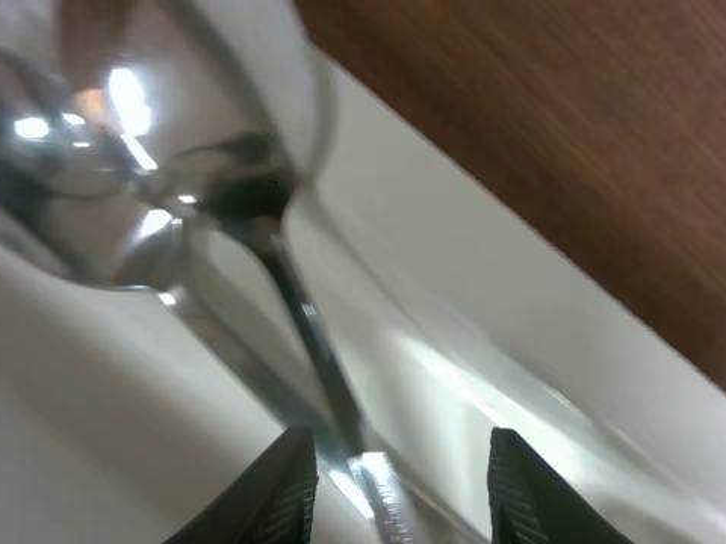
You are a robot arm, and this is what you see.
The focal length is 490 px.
(1) The spoon at 295,309 is how far from the camera in cm? Tell me briefly.
Solution: The depth of the spoon at 295,309 is 13.6 cm.
(2) The point at 120,147 is how far from the camera in cm? Tell me briefly.
Solution: The depth of the point at 120,147 is 10.7 cm.
(3) The point at 537,357 is how far from the camera in cm? Tell me briefly.
Solution: The depth of the point at 537,357 is 9.0 cm.
(4) The point at 265,367 is how far from the camera in cm? Tell me briefly.
Solution: The depth of the point at 265,367 is 13.5 cm.
(5) The point at 558,80 is how far from the camera in cm? Tell me briefly.
Solution: The depth of the point at 558,80 is 14.6 cm.
(6) The point at 220,484 is how far from the camera in cm? Tell me briefly.
Solution: The depth of the point at 220,484 is 13.3 cm.
